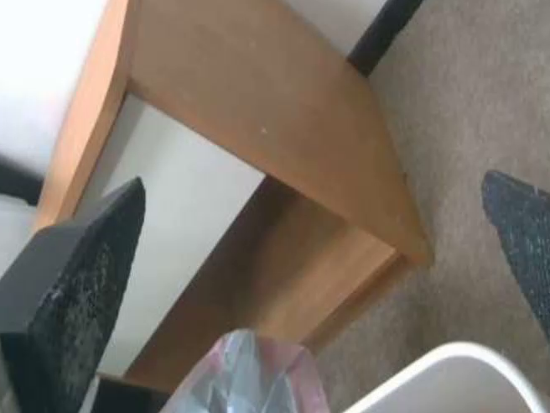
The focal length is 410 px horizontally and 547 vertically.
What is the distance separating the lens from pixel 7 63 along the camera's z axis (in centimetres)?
65.8

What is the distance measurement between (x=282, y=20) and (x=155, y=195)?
1.040ft

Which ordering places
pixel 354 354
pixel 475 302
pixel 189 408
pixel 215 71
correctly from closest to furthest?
pixel 189 408
pixel 215 71
pixel 475 302
pixel 354 354

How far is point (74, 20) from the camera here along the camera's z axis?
63.4cm

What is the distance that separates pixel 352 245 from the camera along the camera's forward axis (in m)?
0.61

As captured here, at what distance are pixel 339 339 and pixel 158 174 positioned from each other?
39.0cm

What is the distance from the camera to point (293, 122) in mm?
487

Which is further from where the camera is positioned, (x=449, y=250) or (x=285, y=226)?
(x=285, y=226)

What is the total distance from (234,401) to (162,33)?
0.877 ft

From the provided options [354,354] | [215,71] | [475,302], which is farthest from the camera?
[354,354]

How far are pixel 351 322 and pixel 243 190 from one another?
0.31 metres

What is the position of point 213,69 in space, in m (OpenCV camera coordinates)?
(-0.065, -0.110, 0.427)

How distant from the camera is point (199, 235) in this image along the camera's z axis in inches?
18.35

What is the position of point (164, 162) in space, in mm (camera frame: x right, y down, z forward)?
(-108, -33, 398)

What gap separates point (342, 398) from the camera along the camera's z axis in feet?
2.09

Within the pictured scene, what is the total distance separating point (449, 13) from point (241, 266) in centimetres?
51.7

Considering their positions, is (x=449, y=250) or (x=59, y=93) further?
(x=59, y=93)

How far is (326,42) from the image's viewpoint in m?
0.71

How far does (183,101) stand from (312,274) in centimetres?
36.8

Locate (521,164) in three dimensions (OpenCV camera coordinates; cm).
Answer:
(31.0, -4.0, 50.3)

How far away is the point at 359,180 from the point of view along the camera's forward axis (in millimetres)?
529

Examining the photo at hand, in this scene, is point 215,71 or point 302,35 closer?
point 215,71

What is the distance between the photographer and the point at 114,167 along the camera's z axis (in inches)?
15.40
